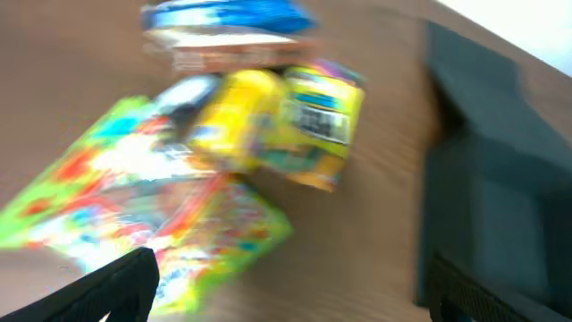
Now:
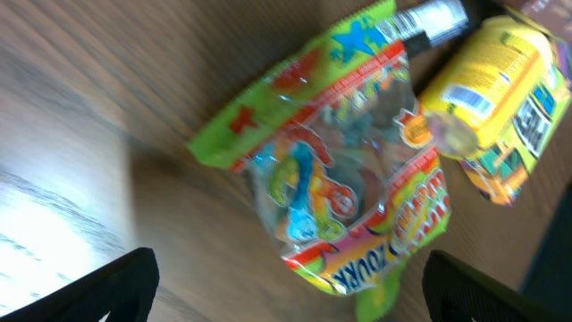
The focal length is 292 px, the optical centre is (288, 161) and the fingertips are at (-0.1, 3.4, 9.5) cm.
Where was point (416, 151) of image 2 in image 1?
[200, 181]
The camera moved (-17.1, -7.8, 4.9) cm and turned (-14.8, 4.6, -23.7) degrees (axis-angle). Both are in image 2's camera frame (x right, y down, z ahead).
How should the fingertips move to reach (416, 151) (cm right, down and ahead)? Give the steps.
In image 1: (200, 181)
Lens distortion: small
Corrected for the turn = (200, 181) rotated by (14.8, -4.6, 23.7) degrees = (186, 62)
Parallax in x = 186 - 416 = -230 px
Pixels from centre = 186 - 288 = -102 px
Depth = (focal length * move right - pixels from centre * move ahead) / parallax = (292 * (-17.1) - (-102) * 4.9) / (-230) = (-4993.2 - (-499.8)) / (-230) = -4493.4 / (-230) = 19.5 cm
Right of the camera = (x - centre x) * depth / focal length = (416 - 288) * 19.5 / 292 = 8.5 cm
Down from the camera = (y - centre y) * depth / focal length = (151 - 161) * 19.5 / 292 = -0.7 cm
Offset = (right, down, depth) - fingertips = (8.5, -0.7, 19.5) - (-0.1, 3.4, 9.5) = (8.6, -4.1, 10.0) cm
Would the fingertips close on that exact spot? no
